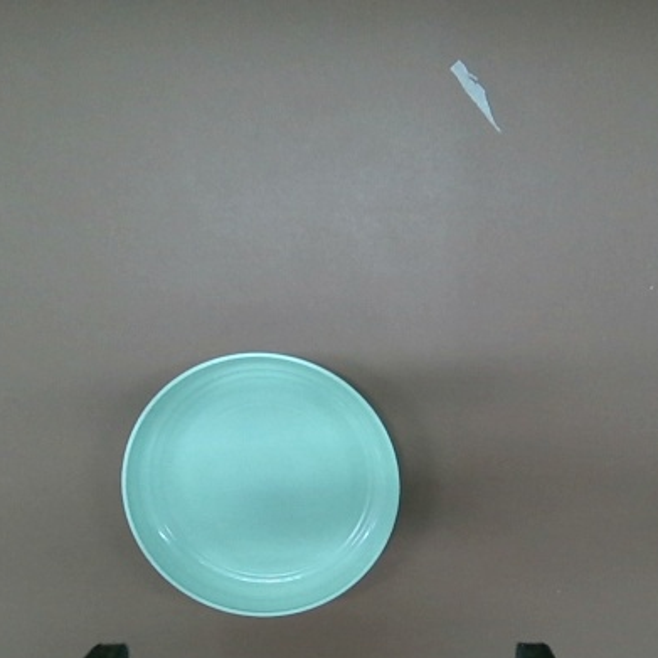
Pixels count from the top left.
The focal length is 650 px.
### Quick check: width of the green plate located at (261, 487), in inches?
7.7 in

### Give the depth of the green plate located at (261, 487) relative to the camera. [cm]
It's about 48.8 cm away.

